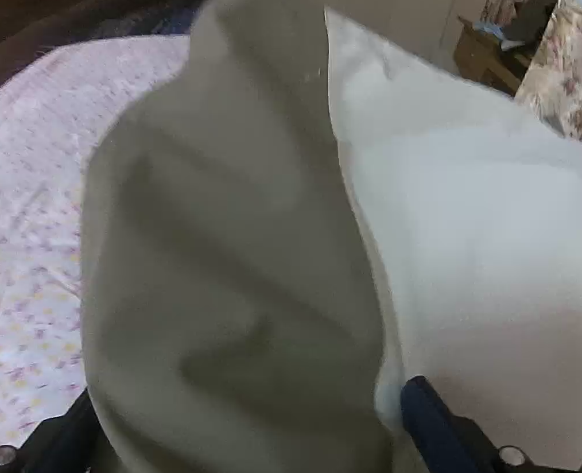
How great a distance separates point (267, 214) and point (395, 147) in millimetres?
94

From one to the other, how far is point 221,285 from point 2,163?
0.218m

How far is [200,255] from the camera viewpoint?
0.100 m

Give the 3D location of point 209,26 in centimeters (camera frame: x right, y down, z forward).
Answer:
(-3.7, -10.6, 15.1)

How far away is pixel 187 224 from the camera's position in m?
0.104

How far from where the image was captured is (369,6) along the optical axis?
2.066 meters

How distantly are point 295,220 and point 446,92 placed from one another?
0.564ft

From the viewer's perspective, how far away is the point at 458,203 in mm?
169

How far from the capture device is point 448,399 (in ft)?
0.360

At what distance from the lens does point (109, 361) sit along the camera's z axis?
0.078 meters

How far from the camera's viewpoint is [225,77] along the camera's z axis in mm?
131

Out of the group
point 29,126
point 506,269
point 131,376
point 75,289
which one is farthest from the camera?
point 29,126

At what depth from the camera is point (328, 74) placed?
17.2 centimetres

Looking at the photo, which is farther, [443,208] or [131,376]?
[443,208]

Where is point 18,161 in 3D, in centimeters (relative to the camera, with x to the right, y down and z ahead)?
(-18.7, -6.1, 19.2)

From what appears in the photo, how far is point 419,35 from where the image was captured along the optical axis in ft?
7.144

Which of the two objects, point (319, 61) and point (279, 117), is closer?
point (279, 117)

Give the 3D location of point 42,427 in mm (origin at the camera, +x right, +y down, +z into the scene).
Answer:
(-63, 47, 64)

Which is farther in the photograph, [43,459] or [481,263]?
[481,263]

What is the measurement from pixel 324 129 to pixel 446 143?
0.081m

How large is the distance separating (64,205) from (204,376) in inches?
5.72

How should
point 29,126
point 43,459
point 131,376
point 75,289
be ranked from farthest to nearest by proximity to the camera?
point 29,126 → point 75,289 → point 131,376 → point 43,459

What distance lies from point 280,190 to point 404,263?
0.227 ft
